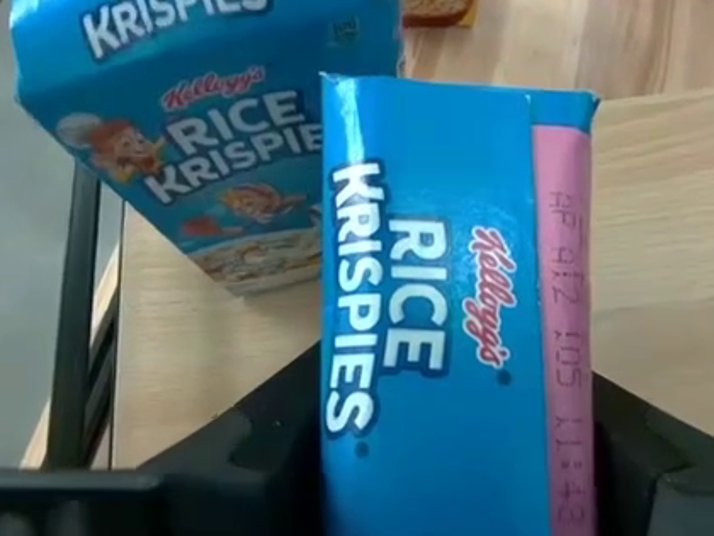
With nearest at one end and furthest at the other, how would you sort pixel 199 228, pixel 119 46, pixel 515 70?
pixel 119 46, pixel 199 228, pixel 515 70

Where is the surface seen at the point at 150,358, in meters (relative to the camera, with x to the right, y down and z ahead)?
(-0.077, 0.034, 0.209)

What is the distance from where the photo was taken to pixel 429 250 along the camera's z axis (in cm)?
6.7

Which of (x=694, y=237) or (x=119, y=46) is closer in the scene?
(x=119, y=46)

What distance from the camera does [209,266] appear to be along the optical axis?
18.1cm

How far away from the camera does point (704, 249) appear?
199 millimetres

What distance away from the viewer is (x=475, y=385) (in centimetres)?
6.4

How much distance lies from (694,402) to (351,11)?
171 mm

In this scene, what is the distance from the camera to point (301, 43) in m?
0.10

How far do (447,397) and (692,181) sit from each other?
0.20m

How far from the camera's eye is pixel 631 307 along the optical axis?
7.70 inches

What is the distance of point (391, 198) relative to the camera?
0.07 meters

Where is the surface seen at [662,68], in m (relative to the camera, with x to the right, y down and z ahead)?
(0.227, -0.148, 0.395)

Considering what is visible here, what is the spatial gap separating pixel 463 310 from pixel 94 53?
82 mm

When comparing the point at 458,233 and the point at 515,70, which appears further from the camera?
the point at 515,70

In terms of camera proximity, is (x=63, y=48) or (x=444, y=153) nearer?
(x=444, y=153)

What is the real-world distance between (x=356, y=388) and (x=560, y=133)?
0.04 meters

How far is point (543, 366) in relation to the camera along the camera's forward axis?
0.06 metres

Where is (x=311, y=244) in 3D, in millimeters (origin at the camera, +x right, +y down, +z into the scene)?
(-15, -8, 183)

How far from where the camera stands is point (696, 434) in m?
0.07

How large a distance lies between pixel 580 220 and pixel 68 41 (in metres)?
0.09

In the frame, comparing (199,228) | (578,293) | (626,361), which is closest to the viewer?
(578,293)
